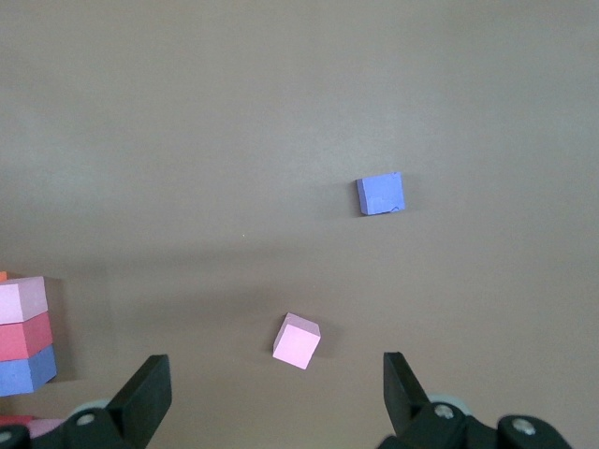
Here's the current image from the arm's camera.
If the red block seen at (25, 339) is handed over to where the purple block seen at (381, 192) sits, which way does it travel in the image, right or left?
=> right
If a tool sweeps the purple block seen at (381, 192) leftward in the camera image, does the purple block seen at (381, 192) get closer to the red block seen at (25, 339)?
=> yes
